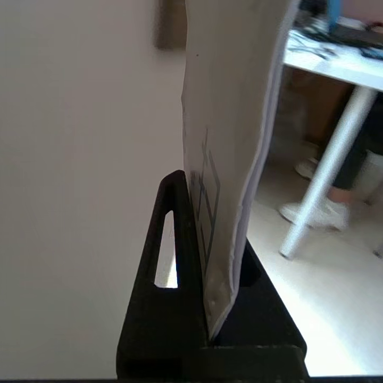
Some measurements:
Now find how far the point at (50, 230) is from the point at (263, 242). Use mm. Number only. 1191
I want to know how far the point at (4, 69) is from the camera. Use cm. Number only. 23
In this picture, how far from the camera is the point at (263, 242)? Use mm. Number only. 1436
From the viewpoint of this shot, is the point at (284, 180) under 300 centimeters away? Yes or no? yes
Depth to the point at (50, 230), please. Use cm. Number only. 34
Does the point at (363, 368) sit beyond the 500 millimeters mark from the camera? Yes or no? yes
